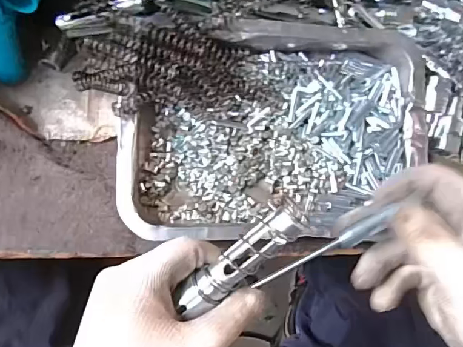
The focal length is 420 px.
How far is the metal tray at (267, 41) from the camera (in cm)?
35.6
